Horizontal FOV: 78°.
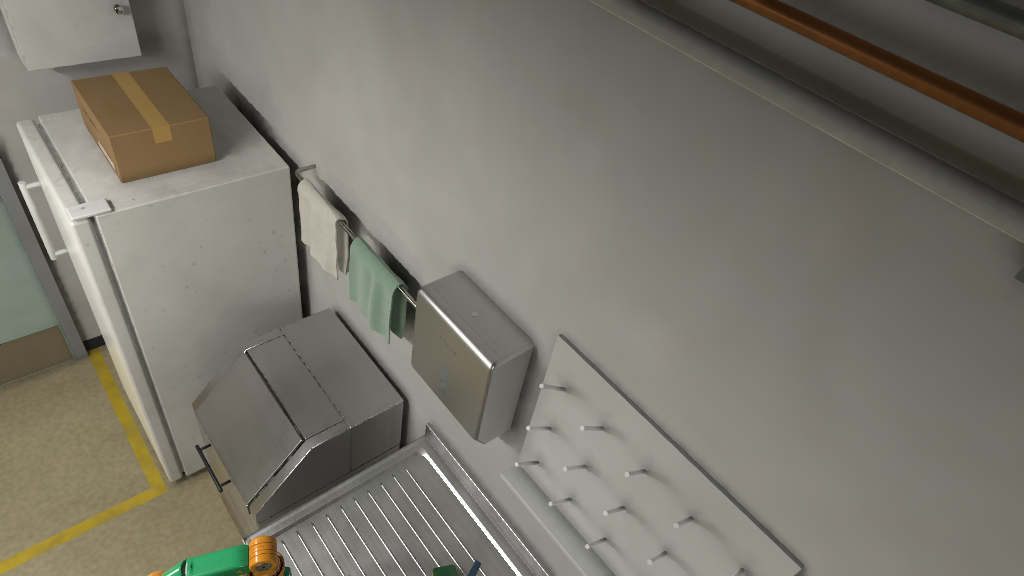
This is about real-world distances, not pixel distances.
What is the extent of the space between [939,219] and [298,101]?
5.785 ft

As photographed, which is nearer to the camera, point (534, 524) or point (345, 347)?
point (534, 524)

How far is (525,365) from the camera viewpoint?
1466 millimetres

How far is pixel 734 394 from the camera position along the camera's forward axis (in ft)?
3.415

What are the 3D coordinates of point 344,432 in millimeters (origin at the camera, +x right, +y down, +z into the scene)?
(-525, 453, 2001)

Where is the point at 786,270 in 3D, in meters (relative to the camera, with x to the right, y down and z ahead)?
(0.382, -0.024, 0.889)

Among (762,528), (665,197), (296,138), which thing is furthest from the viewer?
(296,138)

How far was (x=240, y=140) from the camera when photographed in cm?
216.8

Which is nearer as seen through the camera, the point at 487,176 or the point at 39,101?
the point at 487,176

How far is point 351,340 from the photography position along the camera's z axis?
226.5 cm

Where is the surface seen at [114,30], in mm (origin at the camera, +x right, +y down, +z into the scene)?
(-1402, -909, 2255)

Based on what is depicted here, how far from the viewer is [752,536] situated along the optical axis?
110.7 centimetres

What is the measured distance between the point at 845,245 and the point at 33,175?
2.895 m

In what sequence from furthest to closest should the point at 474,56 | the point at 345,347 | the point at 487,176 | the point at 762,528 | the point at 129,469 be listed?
the point at 129,469 → the point at 345,347 → the point at 487,176 → the point at 474,56 → the point at 762,528

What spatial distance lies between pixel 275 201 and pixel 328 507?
1013mm

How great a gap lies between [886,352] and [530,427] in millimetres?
756

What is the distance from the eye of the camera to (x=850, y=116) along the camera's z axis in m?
0.698

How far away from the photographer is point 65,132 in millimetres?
2043

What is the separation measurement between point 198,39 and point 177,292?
105.9 cm

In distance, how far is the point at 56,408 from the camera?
291.8cm

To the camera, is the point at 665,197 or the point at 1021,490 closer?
the point at 1021,490

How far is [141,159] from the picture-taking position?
190.0 cm

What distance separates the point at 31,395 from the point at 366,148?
235.4 centimetres
